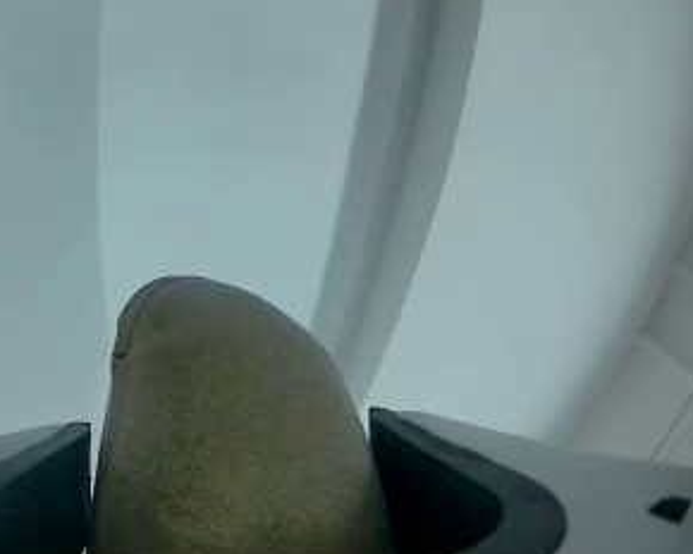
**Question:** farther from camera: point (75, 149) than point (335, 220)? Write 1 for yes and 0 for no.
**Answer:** 0

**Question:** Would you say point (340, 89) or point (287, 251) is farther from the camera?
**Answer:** Point (287, 251)

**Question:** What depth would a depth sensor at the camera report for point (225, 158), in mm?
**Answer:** 716 mm

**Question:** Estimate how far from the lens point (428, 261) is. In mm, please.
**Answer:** 887 mm

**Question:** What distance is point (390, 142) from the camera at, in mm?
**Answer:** 848 mm

